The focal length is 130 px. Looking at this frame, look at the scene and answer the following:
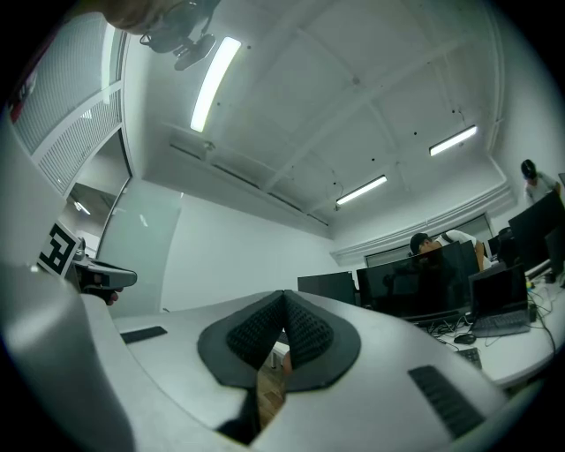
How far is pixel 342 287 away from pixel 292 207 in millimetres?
3135

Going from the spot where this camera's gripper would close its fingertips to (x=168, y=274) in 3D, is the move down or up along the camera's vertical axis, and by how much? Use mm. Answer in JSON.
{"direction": "down", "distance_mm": 627}

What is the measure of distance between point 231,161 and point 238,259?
2.16 m

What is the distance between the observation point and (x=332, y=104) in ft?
5.24

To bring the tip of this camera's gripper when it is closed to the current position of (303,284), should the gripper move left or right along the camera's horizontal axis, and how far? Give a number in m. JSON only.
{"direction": "right", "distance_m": 0.189}

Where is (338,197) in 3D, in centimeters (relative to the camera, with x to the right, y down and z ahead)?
(146.9, -74.3, 341.8)

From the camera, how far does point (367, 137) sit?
79.95 inches

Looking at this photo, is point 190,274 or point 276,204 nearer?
point 190,274

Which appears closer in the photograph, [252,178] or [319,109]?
[319,109]

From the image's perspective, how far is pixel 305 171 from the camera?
9.657 feet

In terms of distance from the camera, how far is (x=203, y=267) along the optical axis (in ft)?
5.84

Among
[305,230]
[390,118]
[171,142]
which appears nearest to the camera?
[390,118]

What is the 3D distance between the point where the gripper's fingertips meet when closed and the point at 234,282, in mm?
2222

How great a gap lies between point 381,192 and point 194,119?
428.9cm

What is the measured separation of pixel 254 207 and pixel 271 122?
6.012 feet

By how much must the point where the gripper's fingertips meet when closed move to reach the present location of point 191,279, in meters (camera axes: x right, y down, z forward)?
(-1.326, 0.731, 1.493)

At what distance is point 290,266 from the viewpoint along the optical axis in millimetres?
2816

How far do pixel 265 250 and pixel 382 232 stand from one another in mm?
3096

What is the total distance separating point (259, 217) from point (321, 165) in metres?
1.79

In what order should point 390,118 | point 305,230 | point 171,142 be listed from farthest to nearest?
point 305,230
point 171,142
point 390,118

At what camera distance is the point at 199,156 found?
98.40 inches

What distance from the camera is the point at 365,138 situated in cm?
205.8

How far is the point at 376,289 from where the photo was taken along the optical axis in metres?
0.66

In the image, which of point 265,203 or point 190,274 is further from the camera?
point 265,203

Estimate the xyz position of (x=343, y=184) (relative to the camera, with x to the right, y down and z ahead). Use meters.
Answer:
(1.532, -1.047, 3.180)

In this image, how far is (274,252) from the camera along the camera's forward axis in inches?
106.87

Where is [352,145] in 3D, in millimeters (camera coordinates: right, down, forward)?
(1352, -1574, 2235)
